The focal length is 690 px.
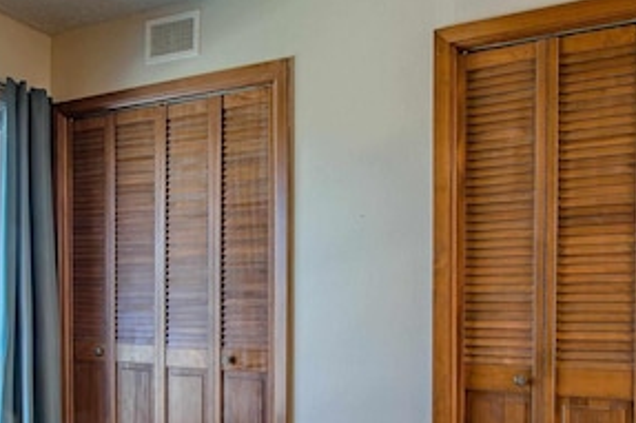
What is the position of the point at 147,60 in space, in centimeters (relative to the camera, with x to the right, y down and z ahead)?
(-81, -69, 328)

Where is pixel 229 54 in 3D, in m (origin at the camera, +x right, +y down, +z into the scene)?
(-0.40, -0.67, 3.09)

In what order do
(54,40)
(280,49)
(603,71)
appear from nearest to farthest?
(603,71) < (280,49) < (54,40)

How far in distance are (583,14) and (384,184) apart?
0.84 metres

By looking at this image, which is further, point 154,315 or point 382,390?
point 154,315

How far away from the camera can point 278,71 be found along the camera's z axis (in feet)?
9.69

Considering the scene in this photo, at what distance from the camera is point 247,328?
2.94m

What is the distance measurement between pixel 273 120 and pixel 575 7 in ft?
3.78

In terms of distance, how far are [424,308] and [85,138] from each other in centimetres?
196

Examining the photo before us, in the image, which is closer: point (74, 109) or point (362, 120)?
point (362, 120)

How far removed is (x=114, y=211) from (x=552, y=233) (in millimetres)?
1988

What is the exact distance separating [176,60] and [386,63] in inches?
39.9

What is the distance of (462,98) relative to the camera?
2661 millimetres

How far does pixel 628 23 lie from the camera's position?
2468 millimetres

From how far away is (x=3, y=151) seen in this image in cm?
317

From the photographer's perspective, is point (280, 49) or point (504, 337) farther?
point (280, 49)

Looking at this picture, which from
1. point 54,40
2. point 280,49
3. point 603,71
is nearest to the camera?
point 603,71

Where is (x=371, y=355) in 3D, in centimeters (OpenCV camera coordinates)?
(20, 56, 264)

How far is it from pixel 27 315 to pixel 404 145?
185 centimetres

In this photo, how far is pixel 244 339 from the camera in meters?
2.94

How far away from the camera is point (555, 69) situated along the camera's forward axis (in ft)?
8.32

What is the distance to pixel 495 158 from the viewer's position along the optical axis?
8.51 ft

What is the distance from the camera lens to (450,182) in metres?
2.57
